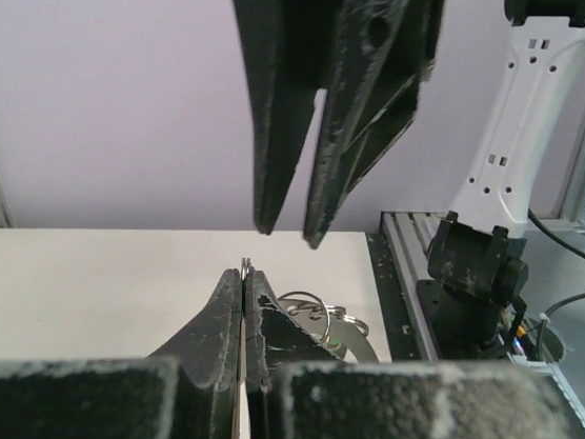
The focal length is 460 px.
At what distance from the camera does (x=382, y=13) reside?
0.14m

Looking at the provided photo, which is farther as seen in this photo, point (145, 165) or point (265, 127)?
point (145, 165)

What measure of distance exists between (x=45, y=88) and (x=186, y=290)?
425 mm

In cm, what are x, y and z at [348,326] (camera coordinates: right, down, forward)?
(6.6, 12.8, 54.5)

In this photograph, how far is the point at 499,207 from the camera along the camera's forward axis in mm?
438

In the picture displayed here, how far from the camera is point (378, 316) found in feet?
1.88

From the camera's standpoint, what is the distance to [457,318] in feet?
1.64

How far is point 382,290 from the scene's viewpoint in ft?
2.06

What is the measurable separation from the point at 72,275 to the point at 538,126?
2.017ft

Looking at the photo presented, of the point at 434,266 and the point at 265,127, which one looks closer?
the point at 265,127

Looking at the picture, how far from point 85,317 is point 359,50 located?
0.54 meters

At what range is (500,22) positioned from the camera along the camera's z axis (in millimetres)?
678

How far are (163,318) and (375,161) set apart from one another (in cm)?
44.4

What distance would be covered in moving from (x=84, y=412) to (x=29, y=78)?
841 millimetres

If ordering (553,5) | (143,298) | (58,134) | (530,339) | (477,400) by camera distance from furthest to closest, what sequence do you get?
1. (58,134)
2. (143,298)
3. (530,339)
4. (553,5)
5. (477,400)

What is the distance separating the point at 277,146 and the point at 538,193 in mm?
723

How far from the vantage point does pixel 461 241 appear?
45.8 centimetres

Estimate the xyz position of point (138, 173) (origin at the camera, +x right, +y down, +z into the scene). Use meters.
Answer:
(-0.275, -0.083, 0.789)

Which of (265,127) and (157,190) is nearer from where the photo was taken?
(265,127)

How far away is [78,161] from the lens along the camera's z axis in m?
0.78

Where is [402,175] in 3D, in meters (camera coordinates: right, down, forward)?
(0.182, -0.074, 0.784)

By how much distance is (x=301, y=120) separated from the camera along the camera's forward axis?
0.602 ft

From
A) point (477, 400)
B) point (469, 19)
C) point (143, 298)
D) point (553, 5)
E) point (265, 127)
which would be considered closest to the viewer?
point (477, 400)
